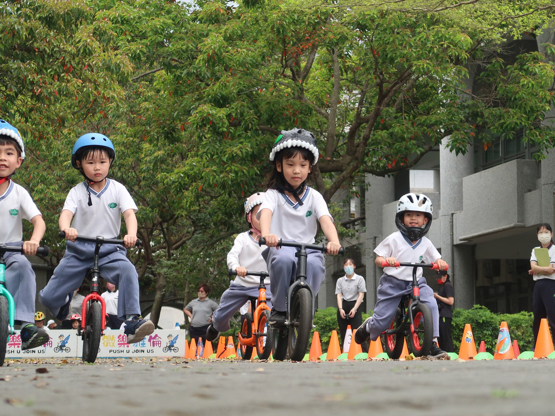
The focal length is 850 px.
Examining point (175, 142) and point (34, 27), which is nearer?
point (34, 27)

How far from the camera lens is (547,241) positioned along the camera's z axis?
10827 mm

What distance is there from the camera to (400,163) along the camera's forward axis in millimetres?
19435

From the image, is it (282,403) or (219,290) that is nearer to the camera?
(282,403)

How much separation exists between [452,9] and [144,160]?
39.6 feet

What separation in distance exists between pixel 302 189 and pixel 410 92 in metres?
11.3

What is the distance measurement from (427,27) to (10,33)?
25.7ft

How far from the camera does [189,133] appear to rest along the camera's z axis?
18.5 m

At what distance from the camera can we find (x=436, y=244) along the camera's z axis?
2616 cm

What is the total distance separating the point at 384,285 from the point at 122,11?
11085 millimetres

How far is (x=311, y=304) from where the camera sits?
6.98 m

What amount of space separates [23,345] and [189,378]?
118 inches

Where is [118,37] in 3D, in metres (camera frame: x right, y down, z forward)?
(-3.35, -3.60, 17.80)

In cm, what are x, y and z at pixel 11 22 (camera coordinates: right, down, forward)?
(-393, -275, 1247)

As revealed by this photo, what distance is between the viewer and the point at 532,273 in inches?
436

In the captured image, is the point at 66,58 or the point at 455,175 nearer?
the point at 66,58

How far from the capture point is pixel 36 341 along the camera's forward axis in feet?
21.7

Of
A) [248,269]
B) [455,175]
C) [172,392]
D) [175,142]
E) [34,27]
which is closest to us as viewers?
[172,392]

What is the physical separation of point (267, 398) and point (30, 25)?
11.0 metres

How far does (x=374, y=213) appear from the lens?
101 ft

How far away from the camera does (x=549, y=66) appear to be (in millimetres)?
17257

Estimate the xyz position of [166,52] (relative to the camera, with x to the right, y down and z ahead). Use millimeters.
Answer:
(-2269, -3186, 17358)

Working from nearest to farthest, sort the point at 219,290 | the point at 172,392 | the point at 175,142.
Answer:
the point at 172,392, the point at 175,142, the point at 219,290
